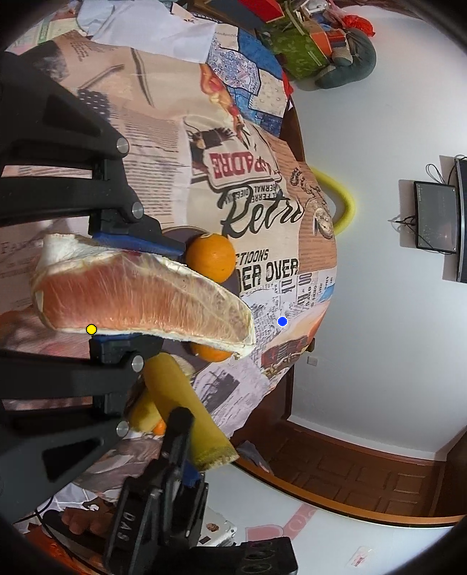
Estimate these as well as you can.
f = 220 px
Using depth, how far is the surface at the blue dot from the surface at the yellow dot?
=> 18.8 inches
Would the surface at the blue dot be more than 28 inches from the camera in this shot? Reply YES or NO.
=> NO
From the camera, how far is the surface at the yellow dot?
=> 2.6 inches
